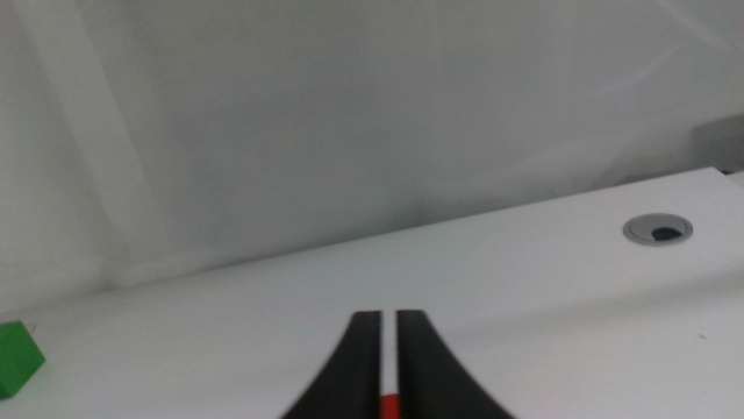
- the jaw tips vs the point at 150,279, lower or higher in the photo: lower
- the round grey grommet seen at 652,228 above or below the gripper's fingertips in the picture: above
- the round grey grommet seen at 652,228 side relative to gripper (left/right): right
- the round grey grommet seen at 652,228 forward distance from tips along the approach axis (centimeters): 35
